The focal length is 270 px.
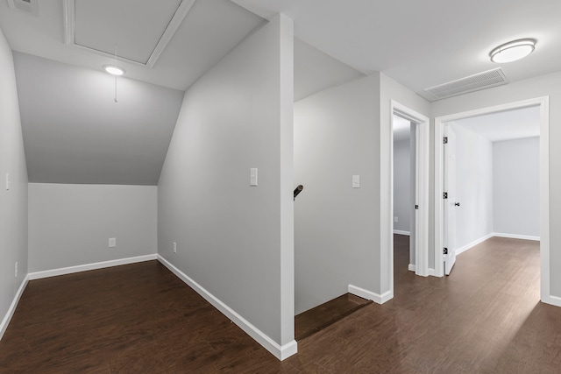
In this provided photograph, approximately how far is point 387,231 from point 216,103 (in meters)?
2.07

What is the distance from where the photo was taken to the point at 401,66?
2523 millimetres

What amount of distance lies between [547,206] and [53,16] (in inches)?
176

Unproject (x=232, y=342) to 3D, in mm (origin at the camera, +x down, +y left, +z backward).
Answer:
(1129, 348, -1958)

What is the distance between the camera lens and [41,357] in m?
1.79

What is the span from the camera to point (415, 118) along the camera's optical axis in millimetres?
3195

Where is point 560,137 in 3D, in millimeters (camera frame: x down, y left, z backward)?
(-479, -2685, -2580)

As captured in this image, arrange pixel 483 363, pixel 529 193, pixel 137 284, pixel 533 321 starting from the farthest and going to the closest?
pixel 529 193 > pixel 137 284 > pixel 533 321 > pixel 483 363

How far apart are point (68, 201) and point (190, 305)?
2360 millimetres

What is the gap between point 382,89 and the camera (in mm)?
2646

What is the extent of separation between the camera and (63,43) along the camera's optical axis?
7.12ft

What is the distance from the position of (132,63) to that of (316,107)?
1.94m

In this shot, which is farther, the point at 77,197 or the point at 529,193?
the point at 529,193

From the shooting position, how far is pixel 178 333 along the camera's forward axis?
2080mm

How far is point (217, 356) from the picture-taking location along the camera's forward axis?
1803 millimetres

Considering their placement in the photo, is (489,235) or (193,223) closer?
(193,223)

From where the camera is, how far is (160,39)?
211 cm

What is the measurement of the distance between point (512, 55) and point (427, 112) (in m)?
1.20

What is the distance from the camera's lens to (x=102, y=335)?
6.74 feet

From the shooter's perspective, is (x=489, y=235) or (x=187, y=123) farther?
(x=489, y=235)

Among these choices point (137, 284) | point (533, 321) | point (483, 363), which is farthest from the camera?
point (137, 284)

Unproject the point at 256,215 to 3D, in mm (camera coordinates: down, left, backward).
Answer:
(214, 179, -1993)

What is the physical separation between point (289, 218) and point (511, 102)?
2858 mm
